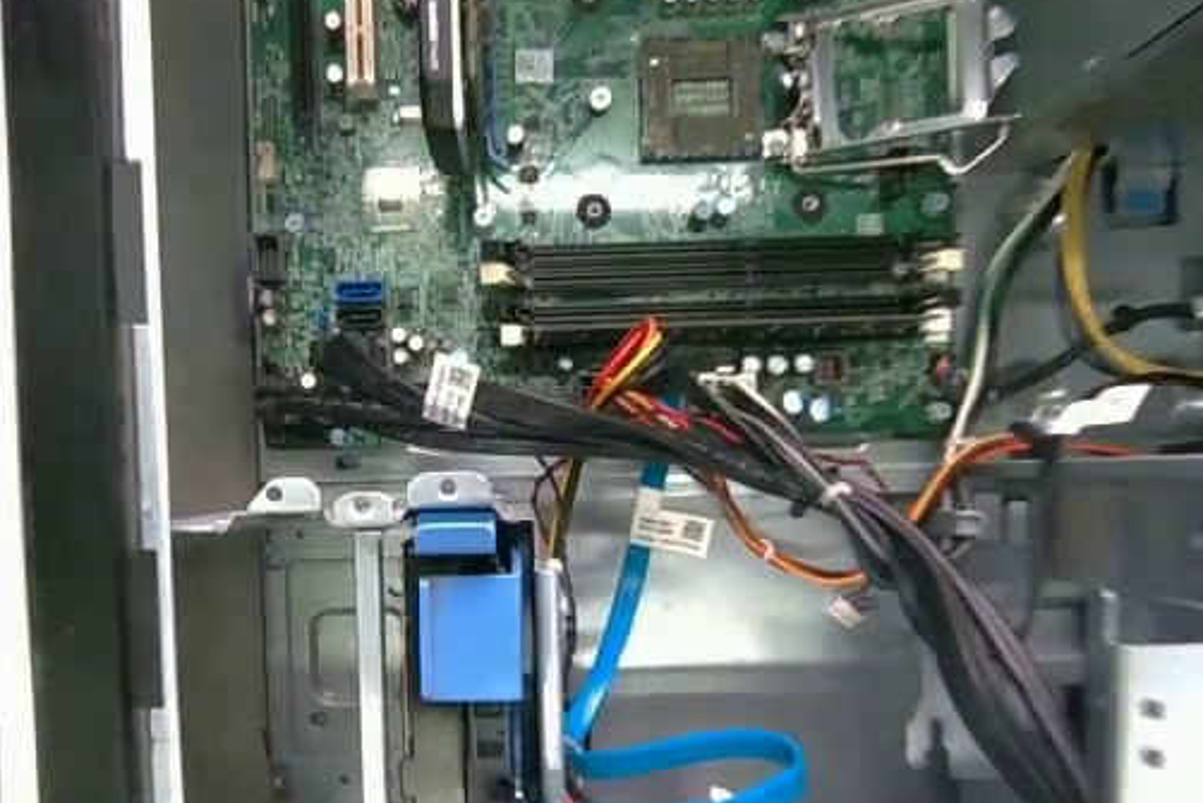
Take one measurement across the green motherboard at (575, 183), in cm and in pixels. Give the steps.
Physical size ≈ 24.1 cm
Edges: (255, 183), (950, 183)
Apparent size = 950 - 255 = 695 px
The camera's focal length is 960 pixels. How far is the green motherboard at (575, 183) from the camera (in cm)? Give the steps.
Depth = focal length × physical size / apparent size = 960 × 24.1 / 695 = 33.3 cm
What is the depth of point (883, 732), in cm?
35.2
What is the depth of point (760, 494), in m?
0.343
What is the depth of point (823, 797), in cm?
35.4
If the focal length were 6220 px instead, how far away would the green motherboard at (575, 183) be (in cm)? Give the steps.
Depth = focal length × physical size / apparent size = 6220 × 24.1 / 695 = 215.7 cm
